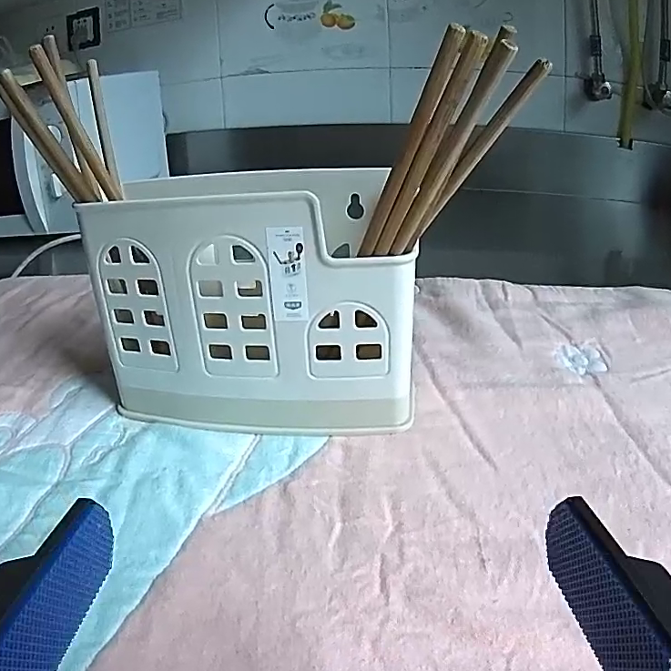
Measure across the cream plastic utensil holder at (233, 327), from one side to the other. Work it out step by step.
True size ≈ 15.8 cm
Edge pixels: (244, 172), (251, 431)
Apparent size = √((251 − 244)² + (431 − 172)²) = 259 px
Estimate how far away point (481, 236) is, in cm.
72.6
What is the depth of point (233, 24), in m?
0.951
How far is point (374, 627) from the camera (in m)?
0.211
